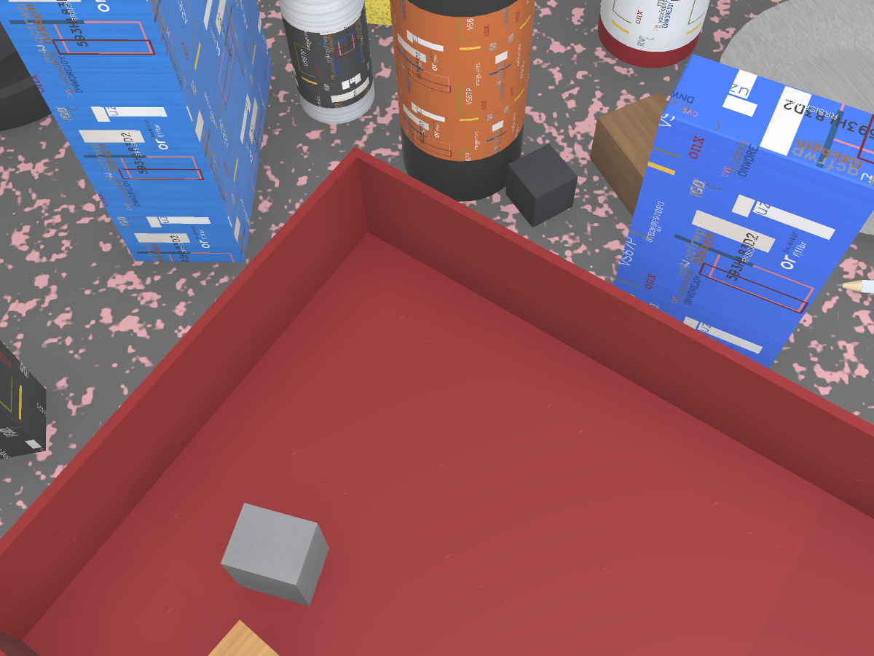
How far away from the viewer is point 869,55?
0.631 metres

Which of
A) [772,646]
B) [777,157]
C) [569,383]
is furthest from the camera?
[569,383]

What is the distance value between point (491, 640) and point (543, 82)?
14.33 inches

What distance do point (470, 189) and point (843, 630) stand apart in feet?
1.032

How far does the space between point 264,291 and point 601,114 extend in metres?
0.262

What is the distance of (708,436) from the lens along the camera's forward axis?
0.505m

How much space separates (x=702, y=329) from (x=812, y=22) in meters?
0.263

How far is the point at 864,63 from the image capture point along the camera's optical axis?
628mm

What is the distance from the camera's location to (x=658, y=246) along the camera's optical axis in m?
0.475

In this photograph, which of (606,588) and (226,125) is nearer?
(606,588)

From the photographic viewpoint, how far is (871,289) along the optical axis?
1.780 feet

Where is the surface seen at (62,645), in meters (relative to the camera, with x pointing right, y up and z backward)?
(-0.184, -0.156, -0.460)

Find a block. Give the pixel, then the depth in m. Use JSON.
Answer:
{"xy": [540, 185], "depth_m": 0.553}

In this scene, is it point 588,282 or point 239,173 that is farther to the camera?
point 239,173

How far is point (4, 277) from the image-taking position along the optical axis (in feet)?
1.858

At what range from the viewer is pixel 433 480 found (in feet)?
1.629

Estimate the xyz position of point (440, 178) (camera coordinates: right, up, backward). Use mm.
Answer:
(2, 90, -570)

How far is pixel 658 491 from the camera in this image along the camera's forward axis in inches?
19.33
